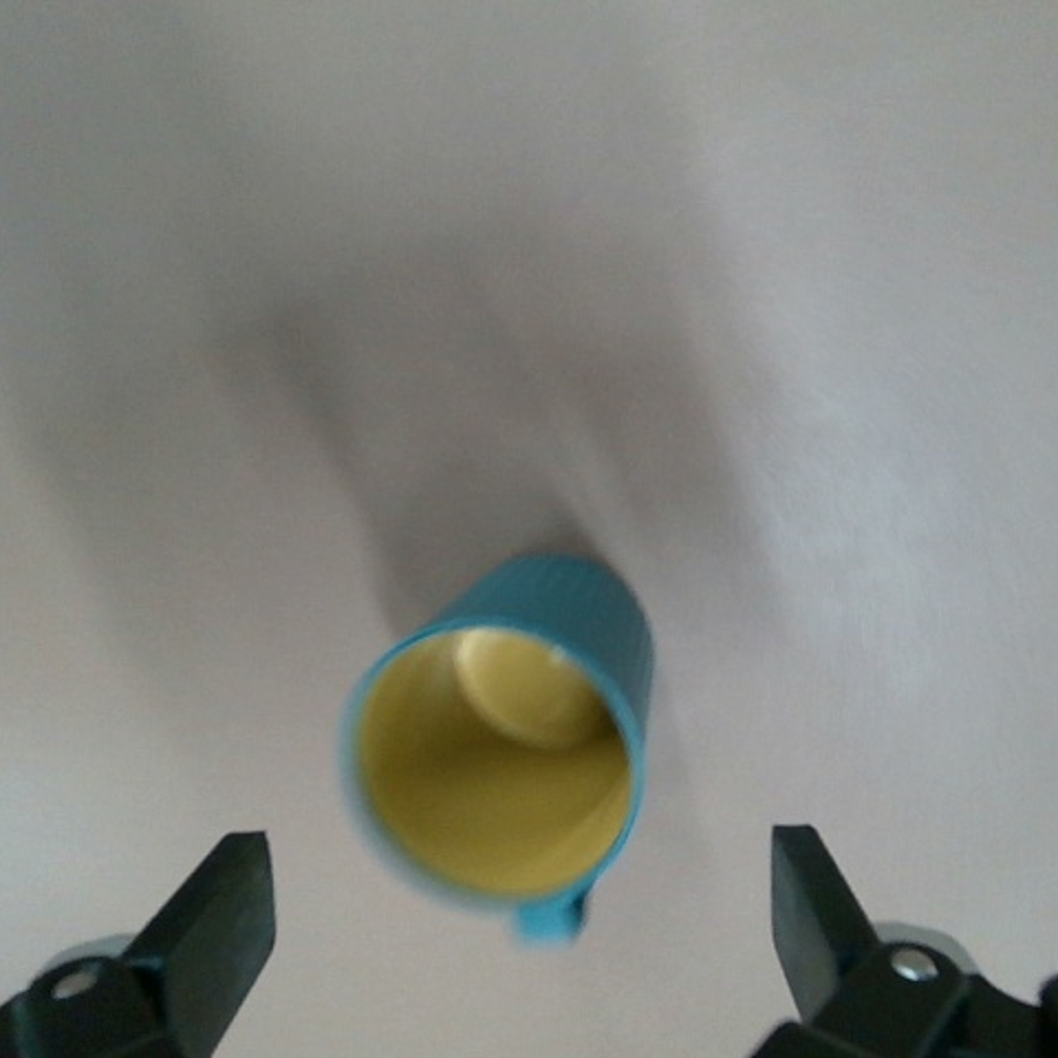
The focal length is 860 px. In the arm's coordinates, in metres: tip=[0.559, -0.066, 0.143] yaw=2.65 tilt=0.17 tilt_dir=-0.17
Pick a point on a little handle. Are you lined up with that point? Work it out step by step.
Little handle: pixel (552, 920)
Spot straight below the gripper: (608, 632)
Offset right in the image ≈ -0.006 m
Offset up in the image ≈ -0.060 m
Image right, in the arm's axes = (cos(yaw), sin(yaw)) = (cos(2.65), sin(2.65)) = (-0.882, 0.472)
Image up, in the arm's axes = (-sin(yaw), cos(yaw)) = (-0.472, -0.882)
Move = offset right · image right + offset up · image up = -0.006 · (-0.882, 0.472) + (-0.060) · (-0.472, -0.882) = (0.034, 0.050) m
Target = tip + move = (0.559, -0.066) + (0.034, 0.050) = (0.593, -0.016) m
Distance to move = √(0.034² + 0.050²) = 0.060 m
Lined up (within 0.02 m)? 0.060 ≥ 0.02, so no
